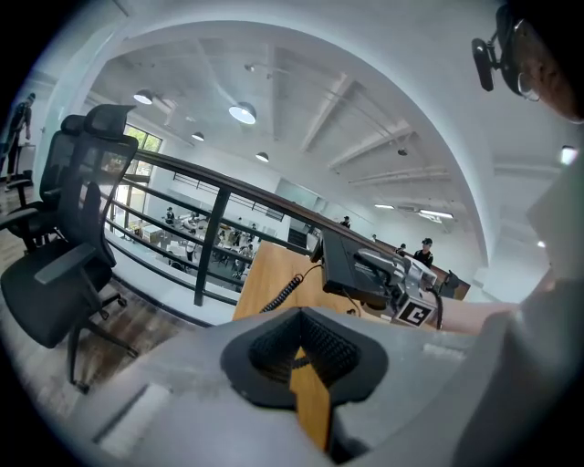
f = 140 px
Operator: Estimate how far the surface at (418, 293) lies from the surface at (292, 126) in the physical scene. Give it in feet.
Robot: 18.0
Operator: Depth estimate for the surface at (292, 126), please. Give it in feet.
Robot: 13.1
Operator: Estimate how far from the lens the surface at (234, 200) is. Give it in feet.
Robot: 19.2
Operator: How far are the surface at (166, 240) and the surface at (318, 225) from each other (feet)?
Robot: 20.5
